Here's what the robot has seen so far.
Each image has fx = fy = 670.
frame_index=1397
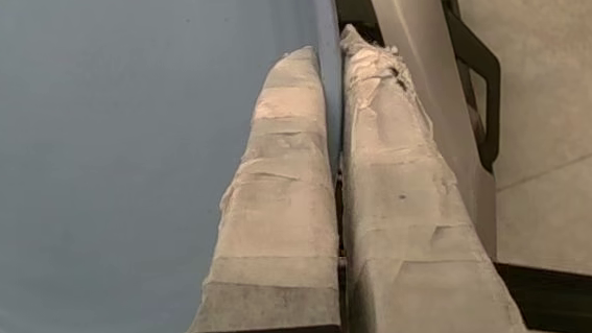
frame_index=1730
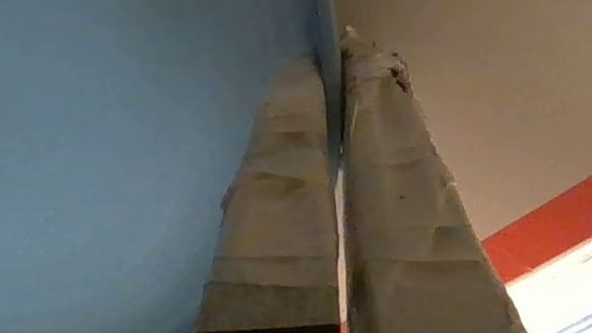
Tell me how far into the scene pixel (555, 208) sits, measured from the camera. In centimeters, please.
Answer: 12.3 cm from the camera.
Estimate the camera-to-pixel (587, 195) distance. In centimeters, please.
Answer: It's about 12.1 cm away.
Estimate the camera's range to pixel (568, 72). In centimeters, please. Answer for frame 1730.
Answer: The depth is 11.5 cm.
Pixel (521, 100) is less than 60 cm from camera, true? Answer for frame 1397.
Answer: No.
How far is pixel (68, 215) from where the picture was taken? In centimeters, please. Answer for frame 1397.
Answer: Depth: 18.9 cm.
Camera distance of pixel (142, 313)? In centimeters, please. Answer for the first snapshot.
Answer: The camera is 18.6 cm from pixel (142, 313).
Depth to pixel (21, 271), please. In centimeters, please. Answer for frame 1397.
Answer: The camera is 19.7 cm from pixel (21, 271).
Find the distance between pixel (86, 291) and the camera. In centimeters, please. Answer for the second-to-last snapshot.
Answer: Pixel (86, 291) sits about 19.2 cm away.
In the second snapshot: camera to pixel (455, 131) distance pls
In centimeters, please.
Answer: 12.5 cm or so.
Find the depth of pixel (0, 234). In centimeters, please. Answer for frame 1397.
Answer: 19.6 cm.
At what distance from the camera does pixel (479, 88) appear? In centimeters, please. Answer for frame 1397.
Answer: 98.8 cm or so.
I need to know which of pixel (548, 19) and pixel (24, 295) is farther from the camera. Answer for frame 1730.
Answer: Pixel (24, 295), it's more distant.
